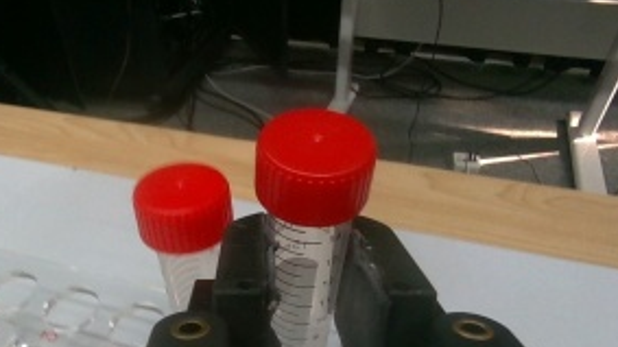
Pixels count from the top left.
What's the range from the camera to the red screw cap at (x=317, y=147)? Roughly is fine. 7 cm
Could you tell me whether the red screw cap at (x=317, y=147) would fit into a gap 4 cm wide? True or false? True
